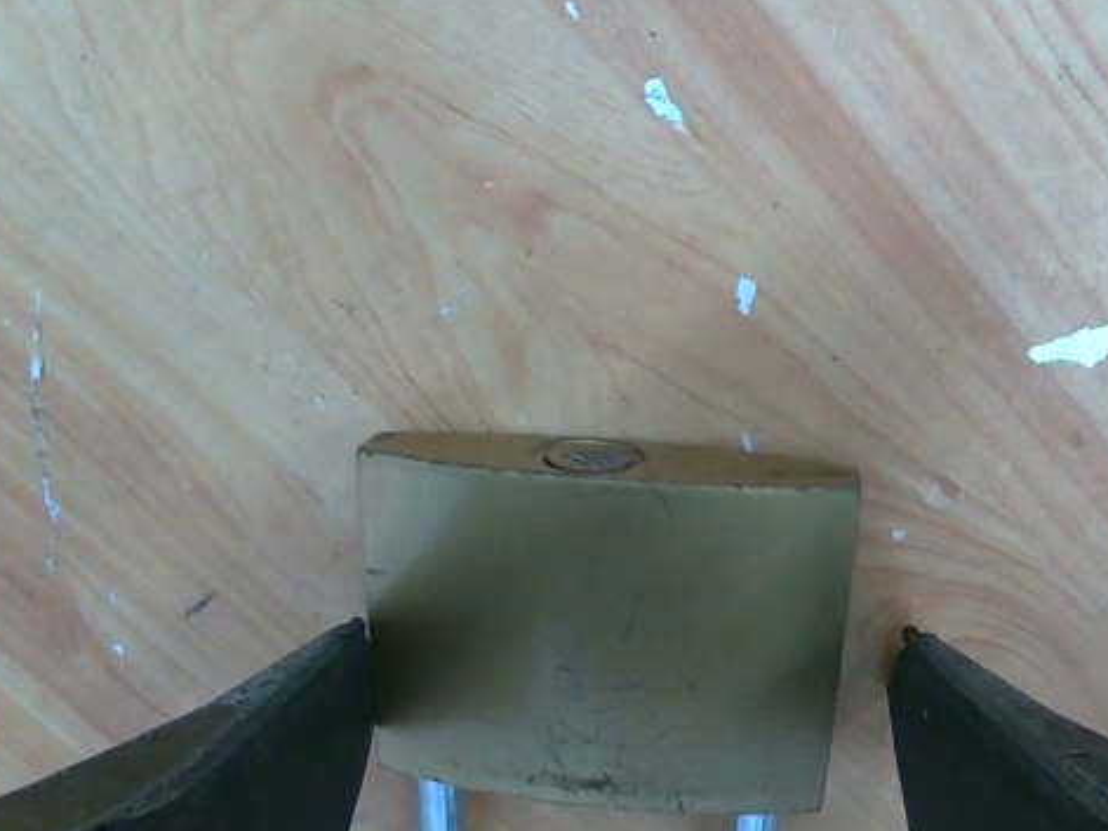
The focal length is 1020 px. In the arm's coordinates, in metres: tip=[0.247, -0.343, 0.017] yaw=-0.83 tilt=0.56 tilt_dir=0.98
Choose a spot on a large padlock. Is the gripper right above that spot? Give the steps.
Large padlock: pixel (608, 575)
Spot straight below the gripper: (634, 646)
Gap right in the image ≈ -0.002 m
Gap up in the image ≈ 0.014 m
Image right, in the arm's axes = (cos(yaw), sin(yaw)) = (cos(-0.83), sin(-0.83)) = (0.675, -0.738)
Image up, in the arm's axes = (-sin(yaw), cos(yaw)) = (0.738, 0.675)
Move = gap right × image right + gap up × image up = -0.002 × (0.675, -0.738) + 0.014 × (0.738, 0.675) = (0.009, 0.011) m
Target = tip + move = (0.247, -0.343) + (0.009, 0.011) = (0.256, -0.332) m
Distance to move = √(0.009² + 0.011²) = 0.014 m
Lined up (within 0.02 m)? 0.014 < 0.02, so yes
